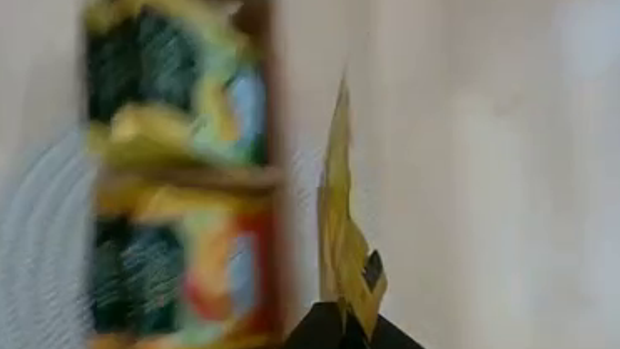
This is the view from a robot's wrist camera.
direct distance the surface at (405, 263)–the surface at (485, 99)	0.124 m.
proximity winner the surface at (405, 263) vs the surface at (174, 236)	The surface at (174, 236).
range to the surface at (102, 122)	0.196 m.
